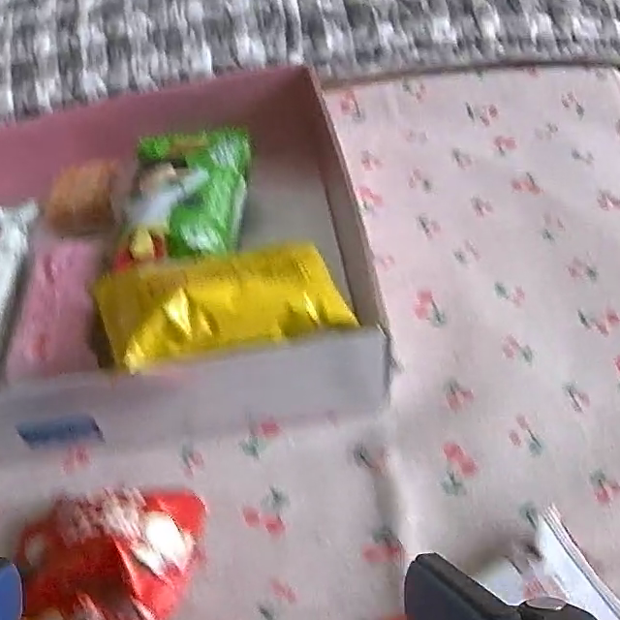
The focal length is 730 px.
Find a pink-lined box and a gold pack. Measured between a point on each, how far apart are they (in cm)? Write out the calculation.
Pink-lined box: at (108, 417), depth ≈ 26.1 cm
Gold pack: at (223, 303), depth ≈ 23.6 cm
Gap in the image plane ≈ 5.6 cm
Depth gap = 26.1 − 23.6 = 2.5 cm
Straight-line distance = √(gap in the image plane² + depth gap²) = √(5.6² + 2.5²) = 6.1 cm
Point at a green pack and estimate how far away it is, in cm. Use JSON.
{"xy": [200, 188], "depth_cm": 29.9}
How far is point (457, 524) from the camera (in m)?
0.233
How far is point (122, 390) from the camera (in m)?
0.250
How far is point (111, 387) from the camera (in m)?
0.248
